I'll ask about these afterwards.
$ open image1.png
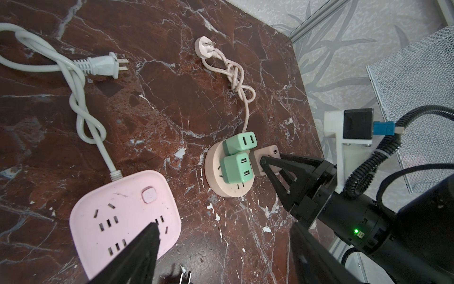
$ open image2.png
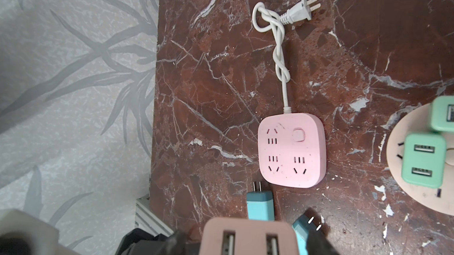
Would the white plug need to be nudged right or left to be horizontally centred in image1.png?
Right.
